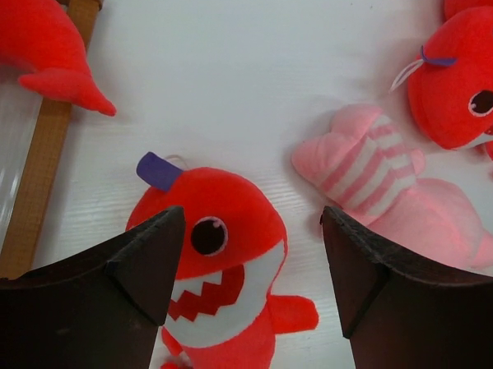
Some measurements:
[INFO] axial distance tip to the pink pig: 8.7 cm.
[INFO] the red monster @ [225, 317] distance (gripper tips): 9.1 cm.
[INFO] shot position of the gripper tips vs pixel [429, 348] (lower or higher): Higher.
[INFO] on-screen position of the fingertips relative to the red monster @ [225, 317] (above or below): Above.
